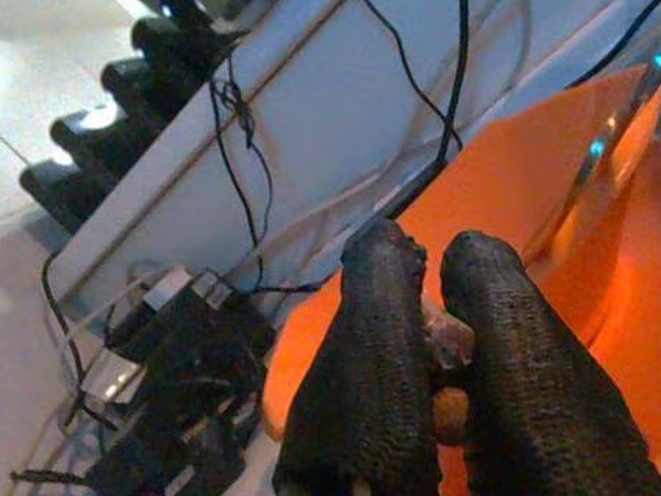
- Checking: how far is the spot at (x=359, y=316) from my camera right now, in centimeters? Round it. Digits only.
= 7
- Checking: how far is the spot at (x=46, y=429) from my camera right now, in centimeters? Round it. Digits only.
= 64
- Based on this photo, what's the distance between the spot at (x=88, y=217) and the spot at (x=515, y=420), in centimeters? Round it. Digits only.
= 74
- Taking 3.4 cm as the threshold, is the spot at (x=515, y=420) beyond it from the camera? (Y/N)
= Y
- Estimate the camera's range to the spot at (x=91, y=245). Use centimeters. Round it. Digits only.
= 68
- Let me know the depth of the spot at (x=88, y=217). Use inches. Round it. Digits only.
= 29
